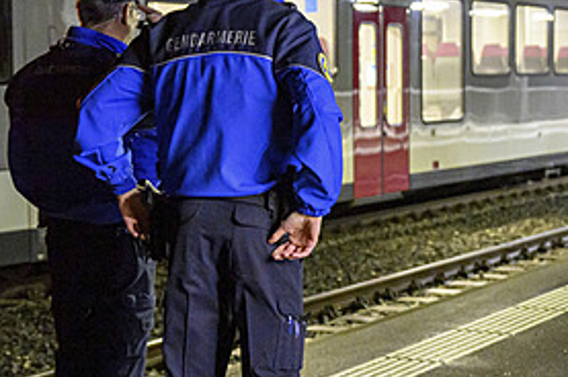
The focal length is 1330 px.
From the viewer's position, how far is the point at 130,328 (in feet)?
15.6

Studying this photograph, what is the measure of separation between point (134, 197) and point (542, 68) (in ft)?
45.1

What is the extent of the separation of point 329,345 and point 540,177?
43.6 feet

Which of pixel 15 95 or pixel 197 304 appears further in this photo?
pixel 15 95

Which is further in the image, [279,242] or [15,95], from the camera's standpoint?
[15,95]

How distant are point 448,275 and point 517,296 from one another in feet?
3.25

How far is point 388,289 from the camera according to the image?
9.70m

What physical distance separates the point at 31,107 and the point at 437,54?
10550 mm

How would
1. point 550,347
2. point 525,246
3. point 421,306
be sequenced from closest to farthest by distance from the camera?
1. point 550,347
2. point 421,306
3. point 525,246

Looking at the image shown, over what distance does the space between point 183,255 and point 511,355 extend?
3.72 m

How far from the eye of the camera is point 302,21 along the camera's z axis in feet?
13.2

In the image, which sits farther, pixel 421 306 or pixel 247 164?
pixel 421 306

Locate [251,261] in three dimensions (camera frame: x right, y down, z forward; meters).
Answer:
(-0.10, 0.22, 3.99)

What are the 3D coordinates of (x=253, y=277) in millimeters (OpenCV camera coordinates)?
(-93, 269, 3998)

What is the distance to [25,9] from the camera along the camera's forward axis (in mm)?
9549

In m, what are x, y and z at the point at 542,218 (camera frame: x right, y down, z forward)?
(2.93, 0.34, 15.08)

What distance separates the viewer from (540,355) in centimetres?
734

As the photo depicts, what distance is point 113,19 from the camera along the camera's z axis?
485 centimetres

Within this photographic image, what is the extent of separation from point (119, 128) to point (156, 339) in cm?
385

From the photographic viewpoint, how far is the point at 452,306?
906 cm

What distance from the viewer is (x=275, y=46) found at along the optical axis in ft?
13.1

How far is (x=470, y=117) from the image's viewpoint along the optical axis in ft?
51.7

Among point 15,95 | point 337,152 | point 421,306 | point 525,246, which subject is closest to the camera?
point 337,152
